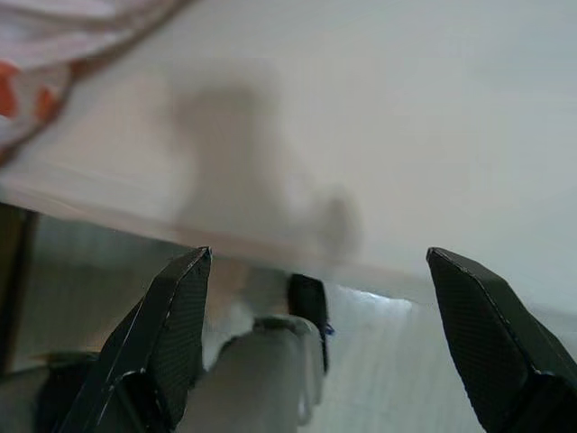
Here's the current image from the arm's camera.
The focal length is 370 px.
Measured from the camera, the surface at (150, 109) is 8 inches away.
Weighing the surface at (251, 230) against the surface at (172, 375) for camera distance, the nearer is the surface at (172, 375).
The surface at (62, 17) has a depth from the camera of 8 inches.
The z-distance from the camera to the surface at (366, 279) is 8 inches.
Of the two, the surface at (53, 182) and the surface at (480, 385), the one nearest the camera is the surface at (480, 385).
